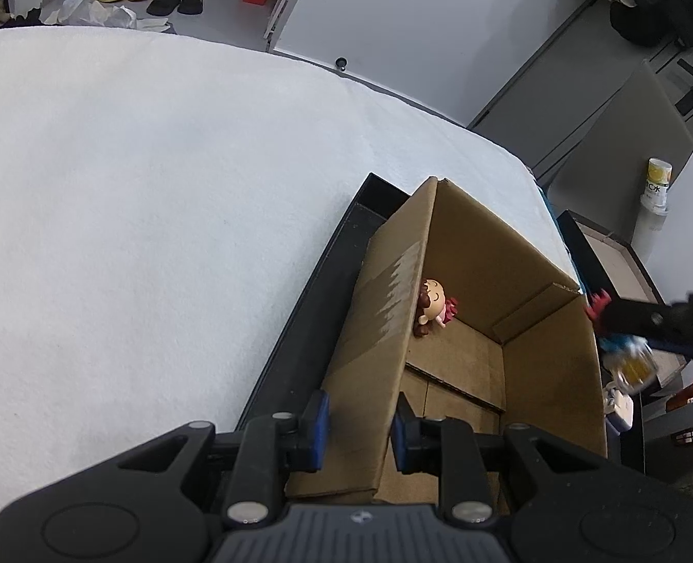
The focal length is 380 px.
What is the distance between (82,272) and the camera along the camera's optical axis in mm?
195

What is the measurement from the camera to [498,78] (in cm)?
134.1

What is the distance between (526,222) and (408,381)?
1.083 feet

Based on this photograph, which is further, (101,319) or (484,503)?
(101,319)

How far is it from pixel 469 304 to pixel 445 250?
2.14 inches

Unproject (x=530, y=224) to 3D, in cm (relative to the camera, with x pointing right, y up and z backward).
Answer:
(24.4, 7.9, -46.8)

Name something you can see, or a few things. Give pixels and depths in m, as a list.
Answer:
- figurine [628,364]: 0.158 m
- open cardboard box [473,356]: 0.283 m
- black tray [312,305]: 0.252 m

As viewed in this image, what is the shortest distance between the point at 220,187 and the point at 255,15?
5.609 feet

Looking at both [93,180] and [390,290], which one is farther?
[93,180]

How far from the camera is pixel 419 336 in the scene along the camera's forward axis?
0.267 m

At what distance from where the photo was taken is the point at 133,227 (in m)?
0.227

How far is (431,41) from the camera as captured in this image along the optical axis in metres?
1.213

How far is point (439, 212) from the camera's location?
244mm

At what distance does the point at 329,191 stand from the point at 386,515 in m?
0.299

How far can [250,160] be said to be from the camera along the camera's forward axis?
30.7 centimetres

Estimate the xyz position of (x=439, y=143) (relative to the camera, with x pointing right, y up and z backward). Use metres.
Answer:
(0.121, 0.185, -0.476)

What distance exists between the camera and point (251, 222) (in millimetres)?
273

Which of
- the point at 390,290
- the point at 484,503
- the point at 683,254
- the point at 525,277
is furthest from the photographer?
the point at 683,254
